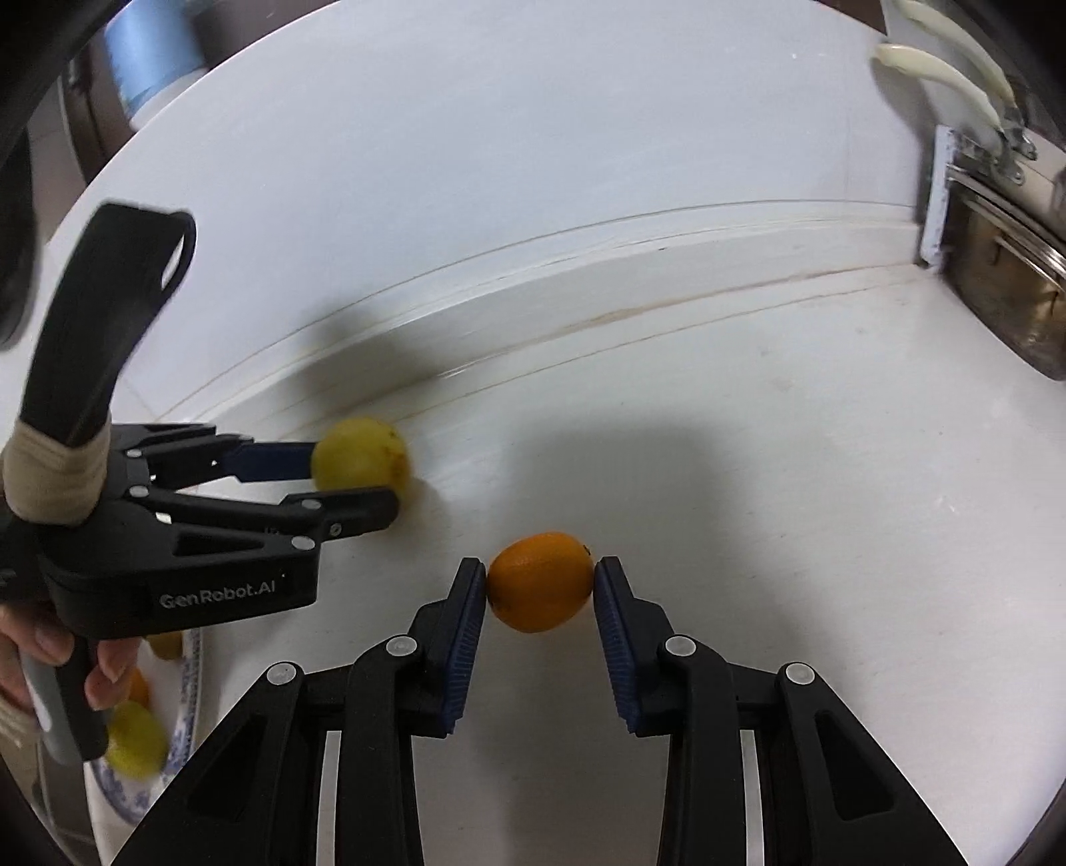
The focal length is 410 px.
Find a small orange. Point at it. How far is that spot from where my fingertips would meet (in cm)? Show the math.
Where the fingertips would meet: at (542, 571), depth ≈ 12.9 cm
Small orange: at (541, 578), depth ≈ 11.6 cm
Ahead = object depth - fingertip depth = 11.6 - 12.9 = -1.3 cm
Right of the fingertips ≈ 0.0 cm
Down from the fingertips ≈ -0.2 cm
Total distance = √(ahead² + right² + down²) = √((-1.3)² + 0.0² + (-0.2)²) = 1.3 cm
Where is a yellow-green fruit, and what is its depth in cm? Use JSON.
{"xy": [360, 452], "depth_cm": 16.6}
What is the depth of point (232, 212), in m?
0.153
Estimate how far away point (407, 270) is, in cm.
21.9
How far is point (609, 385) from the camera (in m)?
0.221
